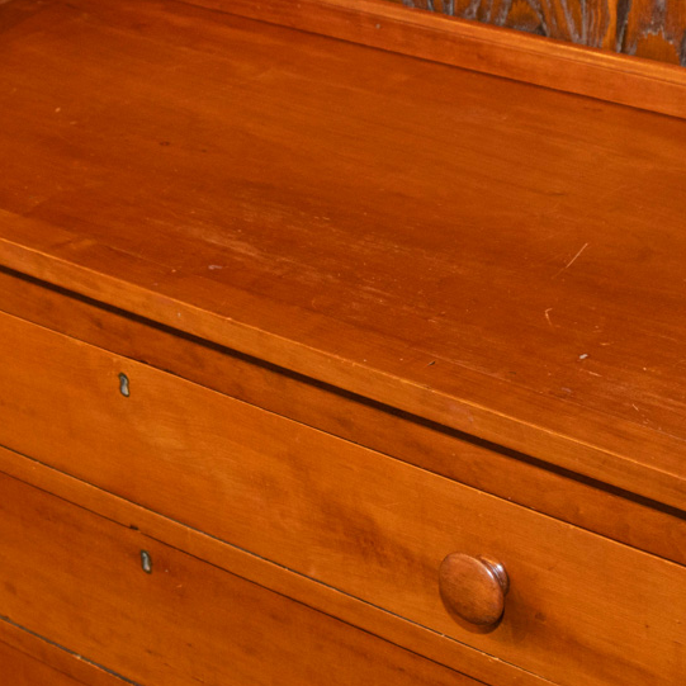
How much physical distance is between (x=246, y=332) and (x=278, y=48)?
1.98 ft

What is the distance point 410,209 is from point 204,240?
6.9 inches

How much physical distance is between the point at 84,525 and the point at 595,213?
544 mm

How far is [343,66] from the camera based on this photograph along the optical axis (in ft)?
5.76

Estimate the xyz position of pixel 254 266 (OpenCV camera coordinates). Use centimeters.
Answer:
(-7, -6, 137)

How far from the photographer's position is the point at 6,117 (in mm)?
1667

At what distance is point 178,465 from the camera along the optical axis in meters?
1.45

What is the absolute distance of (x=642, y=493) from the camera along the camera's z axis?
110 centimetres

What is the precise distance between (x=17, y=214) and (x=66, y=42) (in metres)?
0.42

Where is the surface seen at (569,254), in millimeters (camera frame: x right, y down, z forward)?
(182, -71, 1357)

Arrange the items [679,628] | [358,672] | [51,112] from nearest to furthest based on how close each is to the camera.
[679,628] < [358,672] < [51,112]

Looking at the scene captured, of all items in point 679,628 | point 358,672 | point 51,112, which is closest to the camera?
point 679,628

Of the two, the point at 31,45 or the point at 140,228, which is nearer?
the point at 140,228

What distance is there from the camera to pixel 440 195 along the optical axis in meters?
1.47

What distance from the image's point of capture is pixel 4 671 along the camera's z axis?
1.74 m

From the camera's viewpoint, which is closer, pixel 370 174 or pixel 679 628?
pixel 679 628

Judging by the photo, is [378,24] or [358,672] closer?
[358,672]

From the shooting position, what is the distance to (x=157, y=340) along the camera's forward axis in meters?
1.40

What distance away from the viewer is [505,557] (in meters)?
1.23

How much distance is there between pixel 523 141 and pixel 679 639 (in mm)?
569

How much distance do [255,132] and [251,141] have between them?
2cm

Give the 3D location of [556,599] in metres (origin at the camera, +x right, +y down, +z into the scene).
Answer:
(0.15, 0.18, 1.21)

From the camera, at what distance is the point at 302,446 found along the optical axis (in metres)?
1.33
